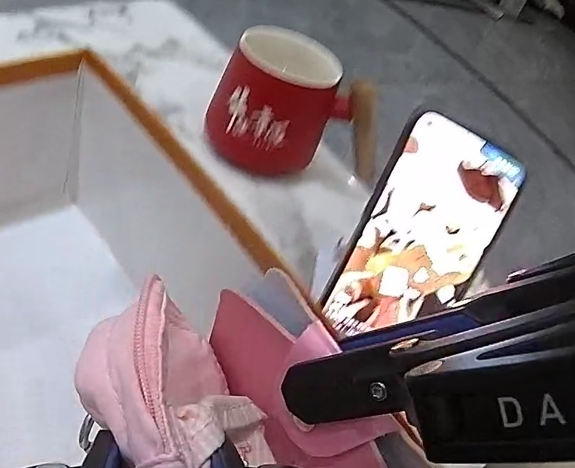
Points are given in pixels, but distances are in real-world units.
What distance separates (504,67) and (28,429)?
7.922ft

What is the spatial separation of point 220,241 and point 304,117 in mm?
171

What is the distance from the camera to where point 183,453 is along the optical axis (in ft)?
0.407

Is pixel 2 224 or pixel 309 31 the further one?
pixel 309 31

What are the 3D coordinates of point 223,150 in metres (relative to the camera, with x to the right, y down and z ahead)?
(-0.046, -0.062, 0.413)

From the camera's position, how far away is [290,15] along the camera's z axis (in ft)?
5.603

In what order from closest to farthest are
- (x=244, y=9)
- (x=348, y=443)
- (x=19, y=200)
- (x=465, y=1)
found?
1. (x=348, y=443)
2. (x=19, y=200)
3. (x=244, y=9)
4. (x=465, y=1)

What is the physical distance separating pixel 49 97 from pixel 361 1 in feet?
6.698

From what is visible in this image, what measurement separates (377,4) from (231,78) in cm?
194.5

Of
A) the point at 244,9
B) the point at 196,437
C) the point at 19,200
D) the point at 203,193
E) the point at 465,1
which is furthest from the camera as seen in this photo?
the point at 465,1

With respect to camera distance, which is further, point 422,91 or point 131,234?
point 422,91

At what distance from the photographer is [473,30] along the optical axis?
2.427 m

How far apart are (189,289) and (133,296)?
0.178 feet

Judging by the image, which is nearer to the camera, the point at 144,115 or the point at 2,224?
the point at 144,115

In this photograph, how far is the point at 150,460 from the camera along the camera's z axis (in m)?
0.120

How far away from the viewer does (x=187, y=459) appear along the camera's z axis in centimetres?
12.4

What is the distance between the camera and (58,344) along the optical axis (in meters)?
0.269

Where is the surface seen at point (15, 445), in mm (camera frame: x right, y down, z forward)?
(-124, 97, 225)

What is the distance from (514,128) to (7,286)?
183.4 cm

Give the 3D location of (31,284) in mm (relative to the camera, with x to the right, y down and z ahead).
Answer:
(-140, 26, 287)

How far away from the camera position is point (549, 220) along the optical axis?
1466mm

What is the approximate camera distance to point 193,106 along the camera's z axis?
18.03 inches

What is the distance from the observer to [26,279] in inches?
11.30
